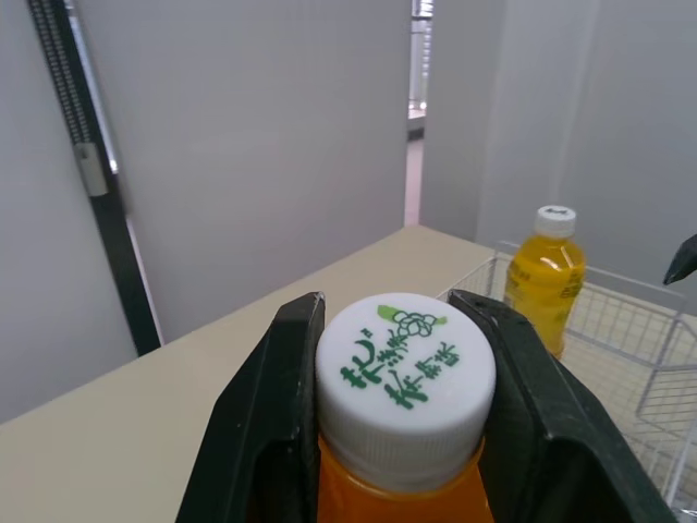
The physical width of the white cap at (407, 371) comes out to 2.8 centimetres.
